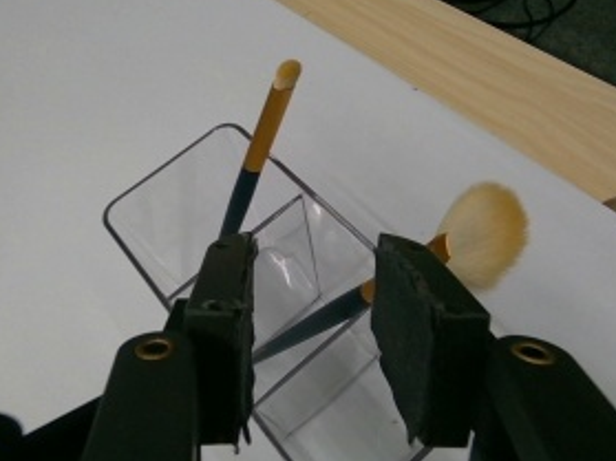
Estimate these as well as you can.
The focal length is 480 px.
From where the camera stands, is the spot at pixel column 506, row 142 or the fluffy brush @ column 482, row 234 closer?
the fluffy brush @ column 482, row 234
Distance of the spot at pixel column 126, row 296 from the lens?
26.3 centimeters
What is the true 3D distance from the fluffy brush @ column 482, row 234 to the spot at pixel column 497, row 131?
23.5 centimeters
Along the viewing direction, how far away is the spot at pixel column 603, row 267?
24.7 centimeters
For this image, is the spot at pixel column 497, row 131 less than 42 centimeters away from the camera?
yes
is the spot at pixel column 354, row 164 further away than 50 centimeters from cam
no
